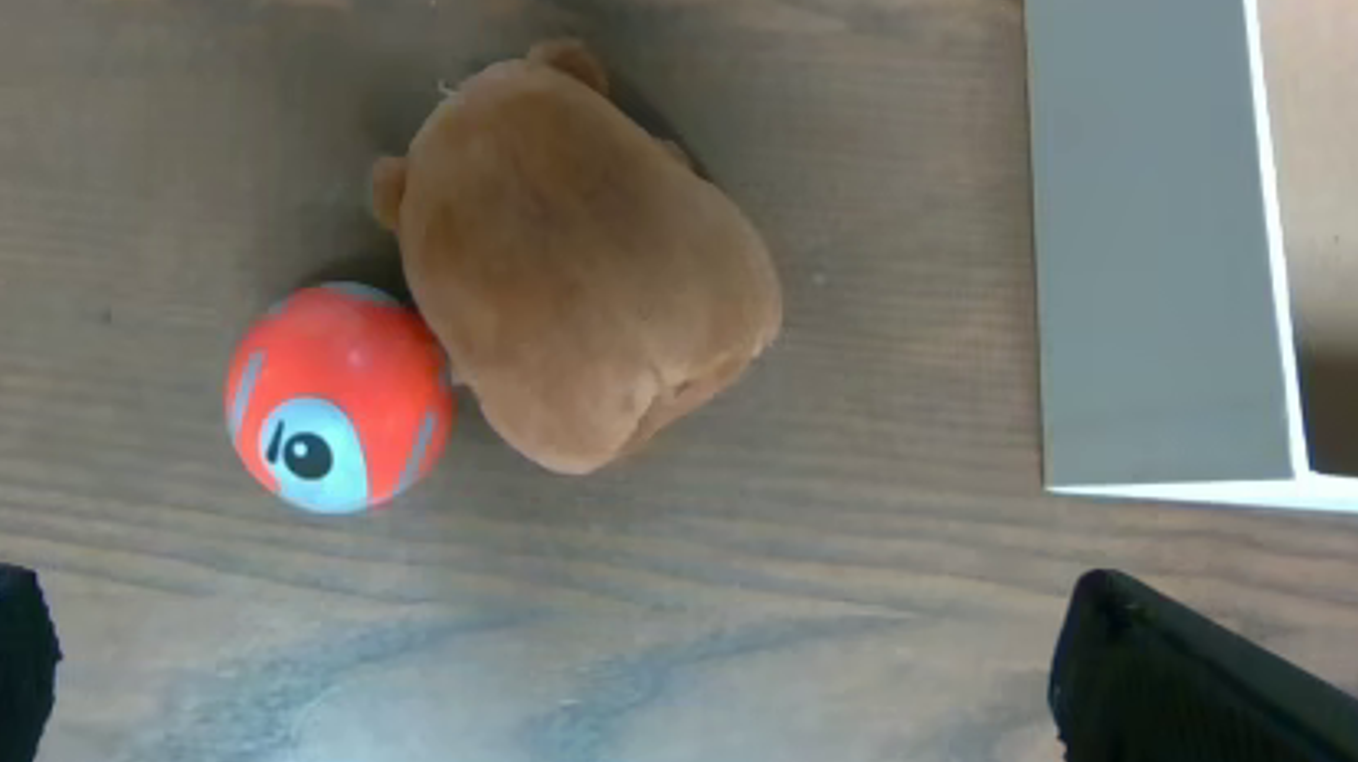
Set the gripper width for the orange ball: how wide is it? ~2.2 inches
Width across the brown plush toy, please. ~2.9 inches
what is distance of the brown plush toy to the camera ~9.3 inches
If you stretched a string from the orange ball at [338, 381] straight to the brown plush toy at [590, 279], how long would it be? ~2.7 inches
